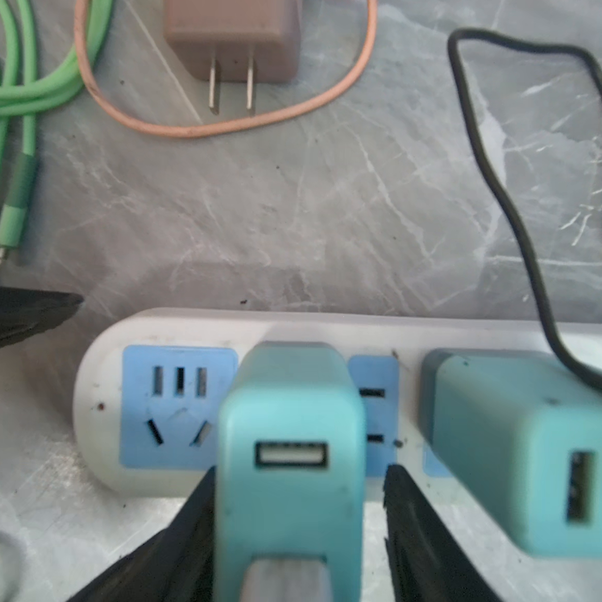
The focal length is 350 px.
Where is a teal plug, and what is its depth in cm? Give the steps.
Pixel: (292, 420)
Opposite edges: (216, 473), (364, 477)
Size in the image = √((364 - 216)² + (477 - 473)²) = 148 px
Actual size ≈ 2.5 cm
Depth = focal length · actual size / size in the image = 350 · 2.5 / 148 = 5.9 cm
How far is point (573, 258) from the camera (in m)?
0.14
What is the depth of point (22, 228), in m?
0.13
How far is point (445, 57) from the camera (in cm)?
13.5
